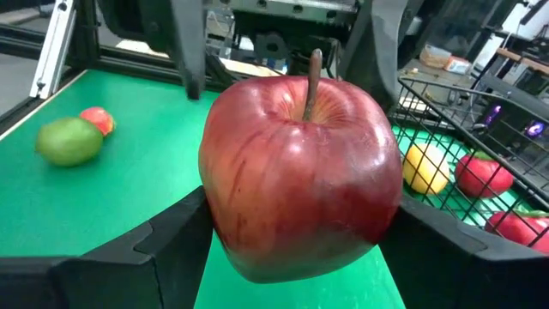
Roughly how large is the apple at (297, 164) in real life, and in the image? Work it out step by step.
Physical size: about 6.8 cm
Opposite edges: (263, 77), (339, 268)
Size in the image = sqrt((339 - 263)^2 + (268 - 77)^2) = 206 px
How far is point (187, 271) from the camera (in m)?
0.078
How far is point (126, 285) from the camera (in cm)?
5.1
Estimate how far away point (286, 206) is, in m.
0.072
